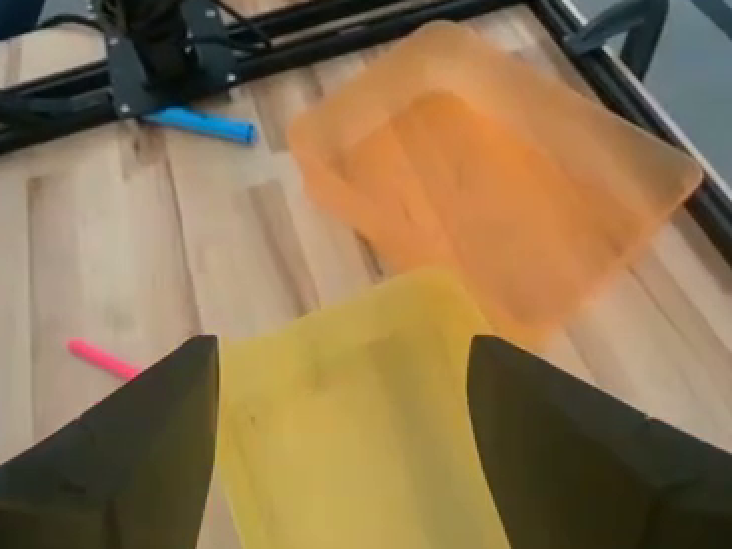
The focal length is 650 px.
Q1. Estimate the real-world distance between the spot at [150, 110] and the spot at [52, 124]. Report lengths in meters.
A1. 0.100

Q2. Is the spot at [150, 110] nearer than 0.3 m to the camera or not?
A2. No

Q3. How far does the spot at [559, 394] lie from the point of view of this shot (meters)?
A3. 0.086

